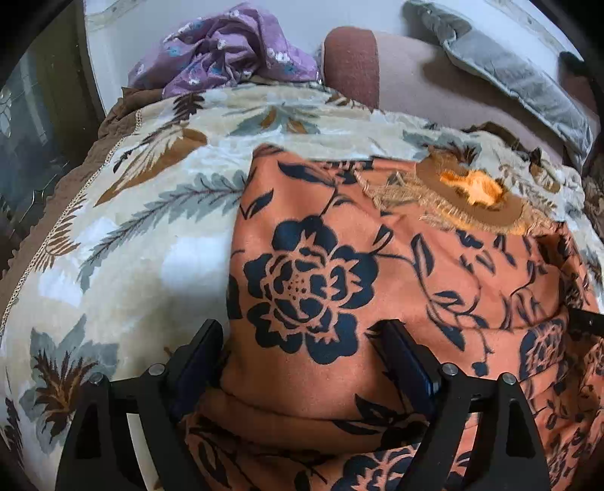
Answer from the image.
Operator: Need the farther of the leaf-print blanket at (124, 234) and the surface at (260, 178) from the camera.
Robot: The leaf-print blanket at (124, 234) lies farther out.
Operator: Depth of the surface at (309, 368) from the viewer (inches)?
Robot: 4 in or so.
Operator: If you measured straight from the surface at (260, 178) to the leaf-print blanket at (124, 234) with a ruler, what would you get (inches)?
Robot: Around 6 in, point to point.
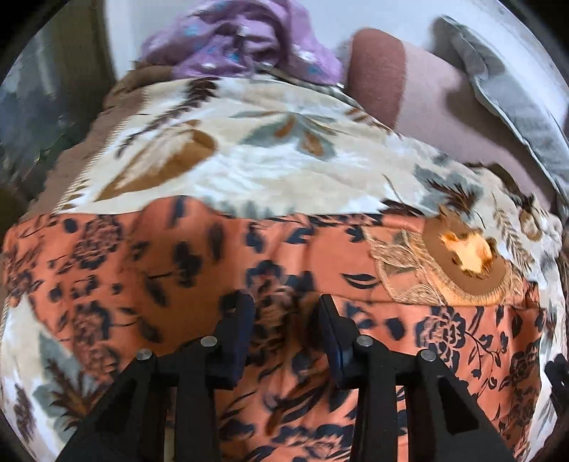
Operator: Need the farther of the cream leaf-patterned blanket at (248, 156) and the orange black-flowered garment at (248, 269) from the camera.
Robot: The cream leaf-patterned blanket lies farther out.
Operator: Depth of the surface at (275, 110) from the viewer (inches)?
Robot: 11 in or so.
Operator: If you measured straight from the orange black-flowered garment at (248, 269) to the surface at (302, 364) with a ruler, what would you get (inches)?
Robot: Around 3 in, point to point.
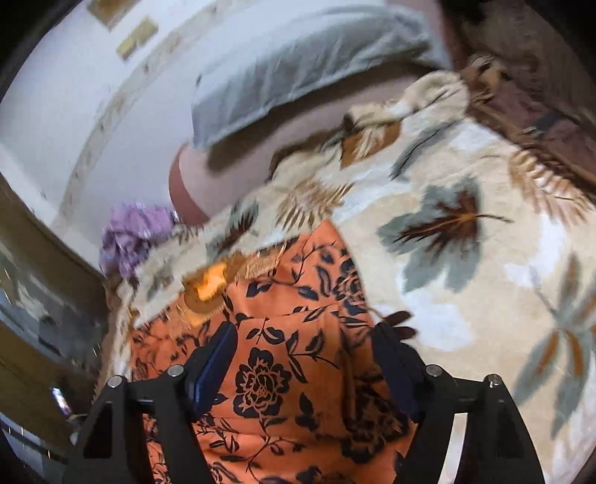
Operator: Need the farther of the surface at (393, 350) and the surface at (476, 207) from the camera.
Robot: The surface at (476, 207) lies farther out.
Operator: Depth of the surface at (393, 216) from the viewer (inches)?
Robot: 10 in or so.
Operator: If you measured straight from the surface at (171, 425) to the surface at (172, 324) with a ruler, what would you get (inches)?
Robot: Around 16 in, point to point.
